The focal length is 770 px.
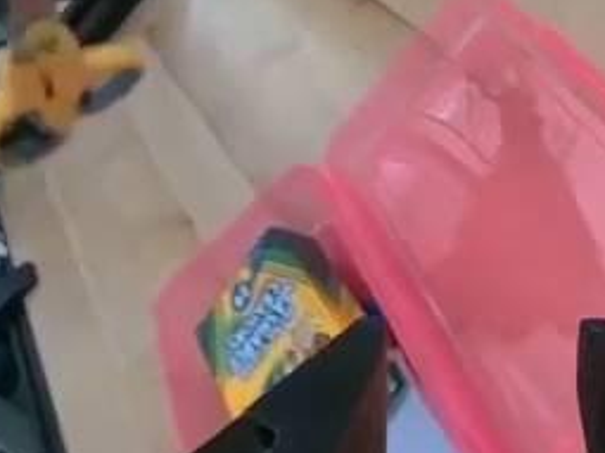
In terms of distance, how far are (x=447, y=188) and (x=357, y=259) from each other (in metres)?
0.061

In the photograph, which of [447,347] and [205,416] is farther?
[205,416]

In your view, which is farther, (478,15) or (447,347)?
(478,15)

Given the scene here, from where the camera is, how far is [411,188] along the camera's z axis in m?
0.396

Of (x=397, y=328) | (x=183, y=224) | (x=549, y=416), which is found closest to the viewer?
(x=549, y=416)

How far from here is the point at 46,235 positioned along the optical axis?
0.643 meters

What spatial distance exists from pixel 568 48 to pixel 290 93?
0.655 ft

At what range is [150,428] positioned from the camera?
0.457m

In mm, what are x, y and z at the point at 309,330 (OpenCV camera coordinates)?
(4, 46, 345)

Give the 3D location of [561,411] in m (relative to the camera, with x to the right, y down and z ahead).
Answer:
(0.102, 0.073, 0.291)

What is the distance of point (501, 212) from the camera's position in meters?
0.351

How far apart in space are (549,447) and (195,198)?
306 mm

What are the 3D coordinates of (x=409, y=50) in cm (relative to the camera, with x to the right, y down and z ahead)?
(6.3, -10.2, 44.4)

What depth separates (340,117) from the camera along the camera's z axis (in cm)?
46.2

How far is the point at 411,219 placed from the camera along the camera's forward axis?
0.387 metres

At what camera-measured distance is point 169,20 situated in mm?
673

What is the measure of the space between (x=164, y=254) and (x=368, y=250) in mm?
201

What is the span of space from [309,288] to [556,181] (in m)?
0.123

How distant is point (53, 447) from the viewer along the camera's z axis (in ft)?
1.683

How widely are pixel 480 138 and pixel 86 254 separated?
327 millimetres

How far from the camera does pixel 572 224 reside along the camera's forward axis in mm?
322

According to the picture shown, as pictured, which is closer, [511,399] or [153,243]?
[511,399]

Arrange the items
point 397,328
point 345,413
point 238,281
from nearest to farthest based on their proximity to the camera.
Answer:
1. point 345,413
2. point 397,328
3. point 238,281
